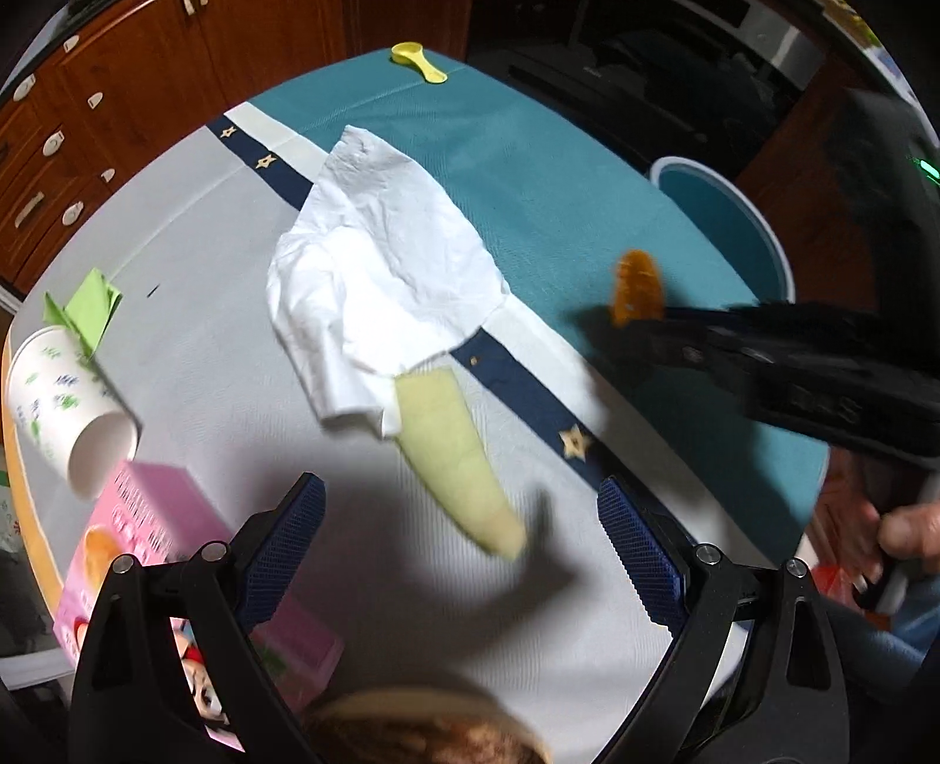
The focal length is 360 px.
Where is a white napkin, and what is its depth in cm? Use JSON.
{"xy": [382, 258], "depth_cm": 17.4}
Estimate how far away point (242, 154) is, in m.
0.20
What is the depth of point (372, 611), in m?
0.13
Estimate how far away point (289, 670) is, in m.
0.08
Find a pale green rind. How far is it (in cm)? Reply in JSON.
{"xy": [453, 452], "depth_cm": 14.8}
